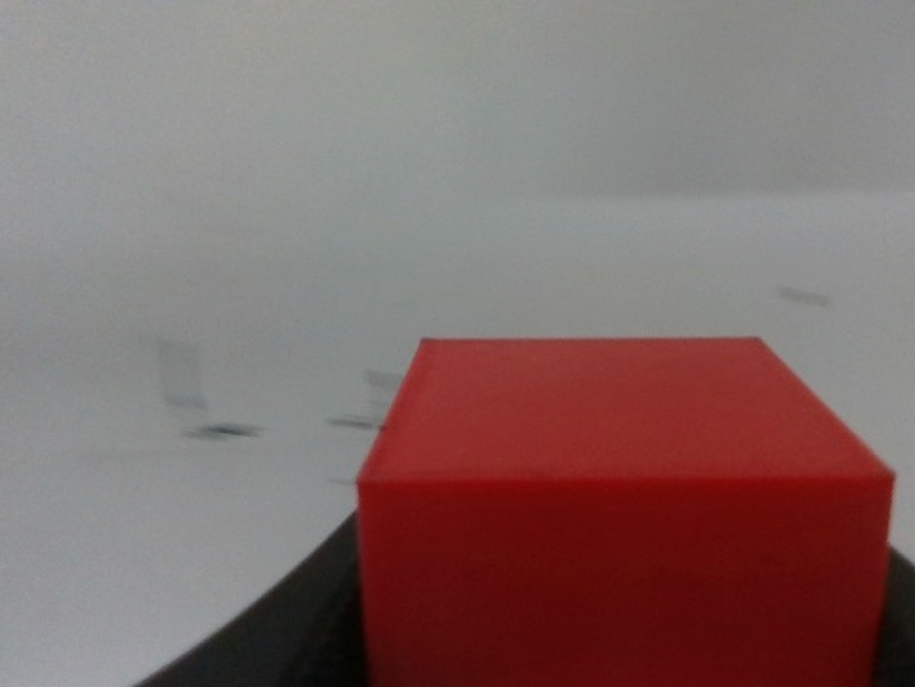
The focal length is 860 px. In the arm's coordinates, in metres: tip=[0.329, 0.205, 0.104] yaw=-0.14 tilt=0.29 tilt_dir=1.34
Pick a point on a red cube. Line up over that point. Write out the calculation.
Red cube: at (624, 504)
Where the gripper would land: (589, 580)
Error right in the picture ≈ 0.000 m
Error up in the picture ≈ 0.019 m
Picture right, in the arm's axes = (cos(yaw), sin(yaw)) = (cos(-0.14), sin(-0.14)) = (0.990, -0.140)
Picture up, in the arm's axes = (-sin(yaw), cos(yaw)) = (0.140, 0.990)
Move = error right × picture right + error up × picture up = 0.000 × (0.990, -0.140) + 0.019 × (0.140, 0.990) = (0.003, 0.019) m
Goal = tip + move = (0.329, 0.205) + (0.003, 0.019) = (0.332, 0.224) m
Distance to move = √(0.003² + 0.019²) = 0.019 m
Lined up before moving (within 0.02 m)? 0.019 < 0.02, so yes
